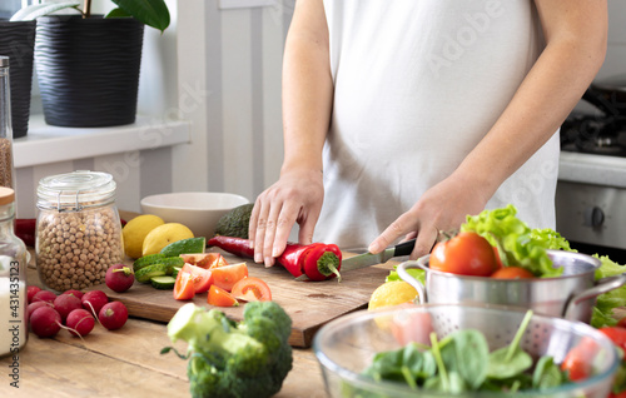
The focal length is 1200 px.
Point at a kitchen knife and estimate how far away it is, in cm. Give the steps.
Pixel: (373, 257)
Opposite edges: (296, 279), (415, 245)
Span in the image = sqrt((415 - 296)^2 + (279 - 245)^2) = 124 px
Physical span ≈ 16.0 cm
Depth = focal length * physical span / span in the image = 1200 * 16.0 / 124 = 154.8 cm
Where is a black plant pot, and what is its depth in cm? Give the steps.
Pixel: (88, 69)
Opposite edges: (84, 19), (93, 127)
Span in the image = sqrt((93 - 84)^2 + (127 - 19)^2) = 108 px
Physical span ≈ 18.1 cm
Depth = focal length * physical span / span in the image = 1200 * 18.1 / 108 = 201.1 cm
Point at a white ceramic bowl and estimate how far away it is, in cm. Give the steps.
Pixel: (193, 209)
Opposite edges: (142, 208), (248, 202)
Span in the image = sqrt((248 - 142)^2 + (208 - 202)^2) = 106 px
Physical span ≈ 15.9 cm
Depth = focal length * physical span / span in the image = 1200 * 15.9 / 106 = 180.0 cm
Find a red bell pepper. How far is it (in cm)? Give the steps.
Pixel: (292, 257)
Opposite edges: (207, 242), (339, 265)
Span in the image = sqrt((339 - 207)^2 + (265 - 242)^2) = 134 px
Physical span ≈ 17.1 cm
Depth = focal length * physical span / span in the image = 1200 * 17.1 / 134 = 153.1 cm
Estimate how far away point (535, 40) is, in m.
1.66
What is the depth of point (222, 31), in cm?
225.9
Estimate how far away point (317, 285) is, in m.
1.51
